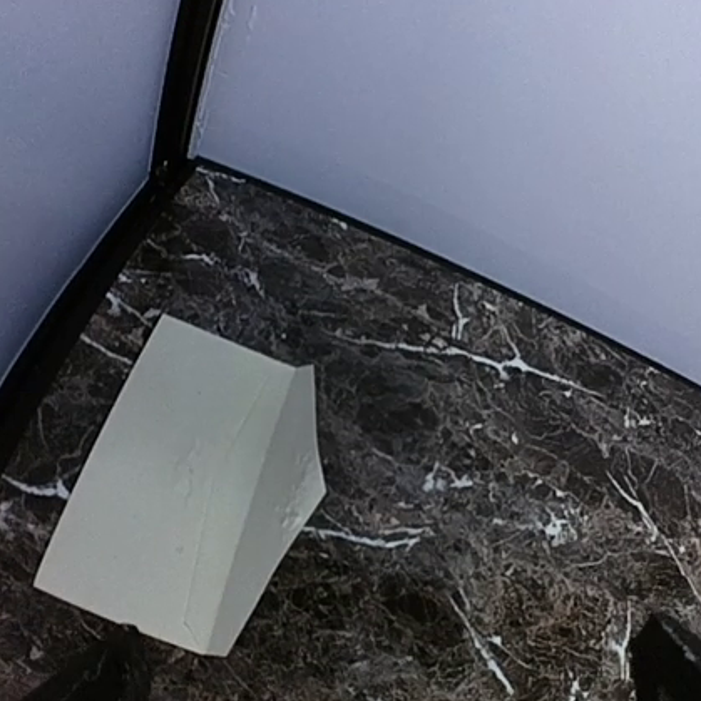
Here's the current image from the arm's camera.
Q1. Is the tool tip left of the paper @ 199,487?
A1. no

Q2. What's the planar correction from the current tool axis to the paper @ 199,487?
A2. Go 11.9 centimetres left and 13.2 centimetres down.

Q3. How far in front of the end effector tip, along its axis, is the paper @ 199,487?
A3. The paper @ 199,487: 22.2 centimetres.

